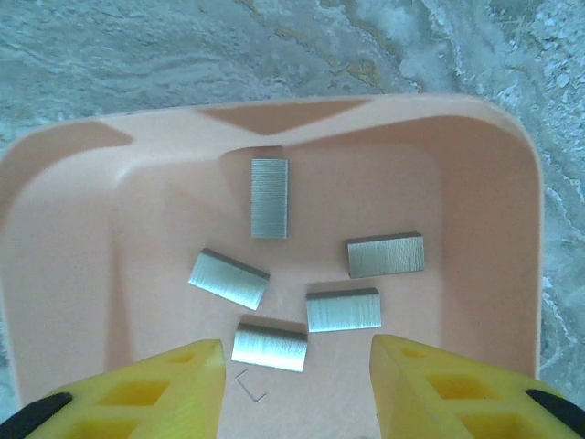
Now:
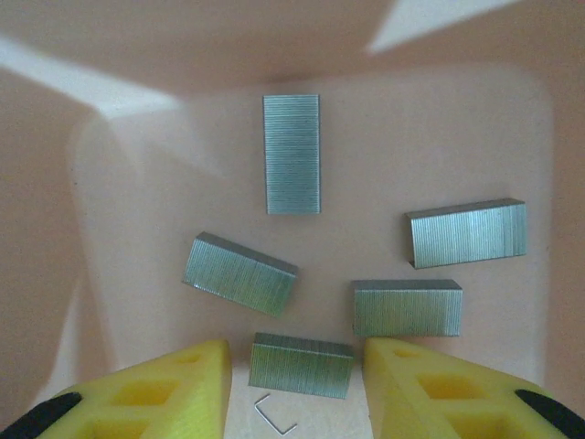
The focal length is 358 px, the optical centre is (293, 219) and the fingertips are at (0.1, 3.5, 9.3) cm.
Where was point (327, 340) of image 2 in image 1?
[289, 329]
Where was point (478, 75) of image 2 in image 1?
[395, 153]
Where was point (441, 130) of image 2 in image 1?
[370, 185]
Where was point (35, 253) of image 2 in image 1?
[82, 261]
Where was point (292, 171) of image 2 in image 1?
[269, 209]
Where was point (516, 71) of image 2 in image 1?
[420, 152]
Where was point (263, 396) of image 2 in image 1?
[243, 371]
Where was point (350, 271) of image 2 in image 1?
[306, 278]
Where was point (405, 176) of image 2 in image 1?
[346, 214]
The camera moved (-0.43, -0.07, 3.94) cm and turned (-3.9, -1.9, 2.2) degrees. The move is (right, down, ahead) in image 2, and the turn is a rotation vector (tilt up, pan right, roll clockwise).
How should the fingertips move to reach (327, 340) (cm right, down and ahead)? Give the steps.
Same point in image 1: (289, 329)
Lens distortion: small
With the camera's turn undone = (289, 329) rotated by (3.9, 1.9, -2.2) degrees = (305, 303)
Shift in y = 303 − 340 = -37 px
Pixels from centre = 303 − 219 = 84 px
Depth = (focal length × move down − pixels from centre × move ahead) ÷ shift = (358 × (-0.07) − 84 × 3.94) ÷ (-37) = (-25.06 − 330.96) ÷ (-37) = -356.02 ÷ (-37) = 9.6 cm
Right of the camera = (x − centre x) × depth ÷ focal length = (327 − 293) × 9.6 ÷ 358 = 0.9 cm
Down from the camera = (y − centre y) × depth ÷ focal length = (340 − 219) × 9.6 ÷ 358 = 3.2 cm
From the fingertips = (right, down, depth) − fingertips = (0.9, 3.2, 9.6) − (0.1, 3.5, 9.3) = (0.8, -0.3, 0.3) cm
Between the fingers? yes
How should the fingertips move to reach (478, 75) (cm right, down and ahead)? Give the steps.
Same point in image 1: (395, 153)
Lens distortion: small
With the camera's turn undone = (395, 153) rotated by (3.9, 1.9, -2.2) degrees = (407, 122)
Shift in x = 407 − 478 = -71 px
Pixels from centre = 407 − 293 = 114 px
Depth = (focal length × move right − pixels from centre × move ahead) ÷ shift = (358 × (-0.43) − 114 × 3.94) ÷ (-71) = (-153.94 − 449.16) ÷ (-71) = -603.1 ÷ (-71) = 8.5 cm
Right of the camera = (x − centre x) × depth ÷ focal length = (478 − 293) × 8.5 ÷ 358 = 4.4 cm
Down from the camera = (y − centre y) × depth ÷ focal length = (75 − 219) × 8.5 ÷ 358 = -3.4 cm
From the fingertips = (right, down, depth) − fingertips = (4.4, -3.4, 8.5) − (0.1, 3.5, 9.3) = (4.3, -6.9, -0.8) cm
Between the fingers? no
